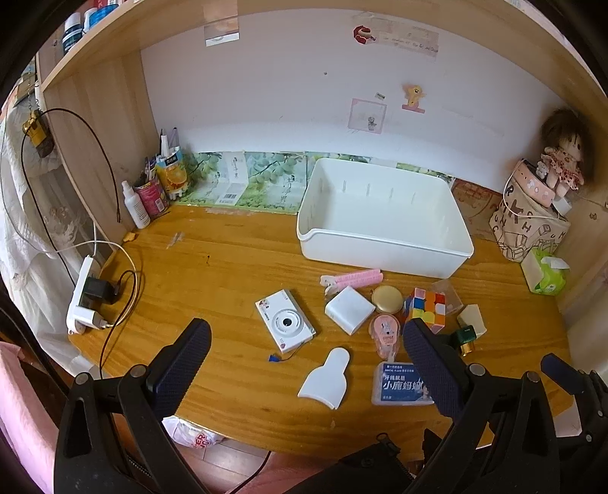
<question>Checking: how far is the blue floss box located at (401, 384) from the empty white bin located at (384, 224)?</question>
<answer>0.334 m</answer>
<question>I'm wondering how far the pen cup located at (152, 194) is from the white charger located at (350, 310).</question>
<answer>0.520 m</answer>
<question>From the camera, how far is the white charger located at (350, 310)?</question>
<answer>0.325 m</answer>
